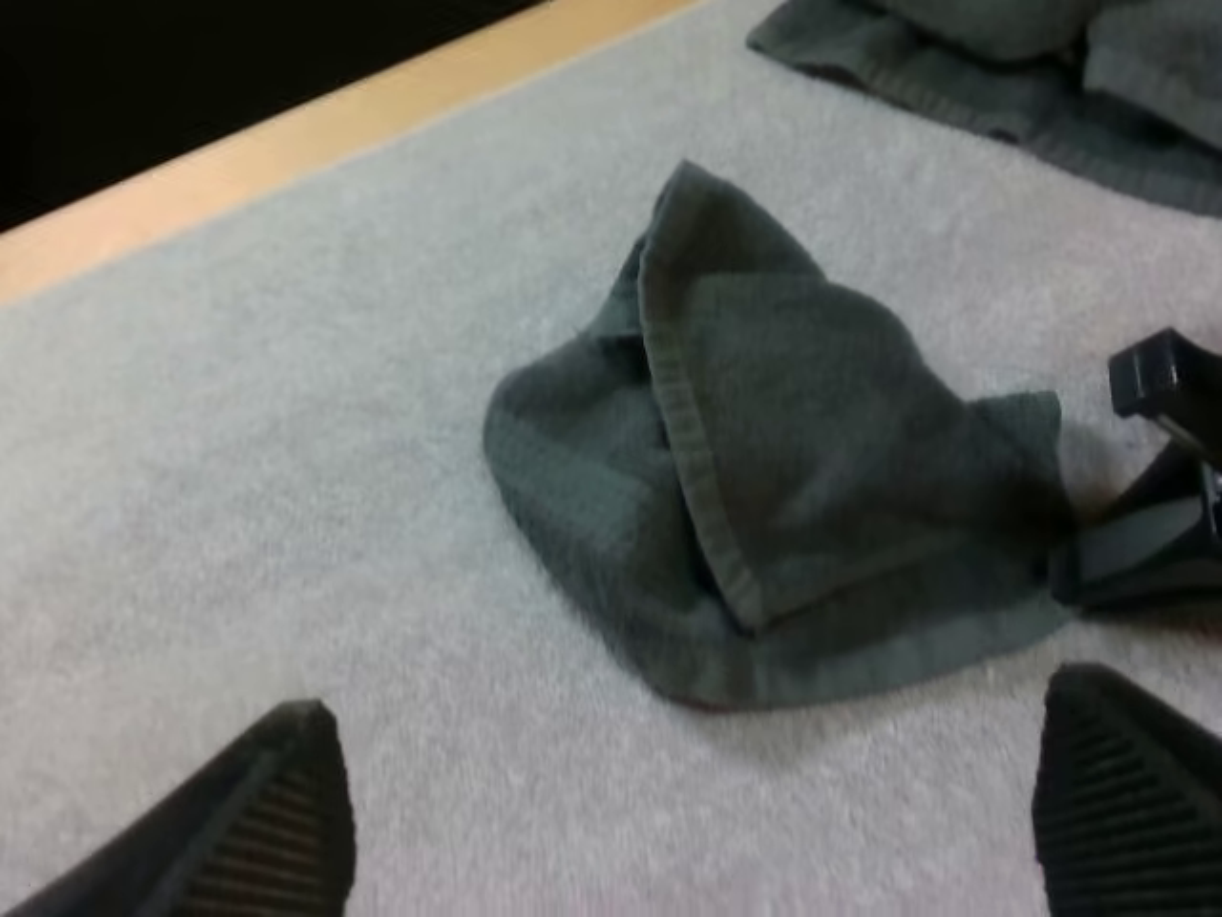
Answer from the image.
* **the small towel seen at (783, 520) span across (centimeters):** 19.6
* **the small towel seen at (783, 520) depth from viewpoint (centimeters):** 39.7
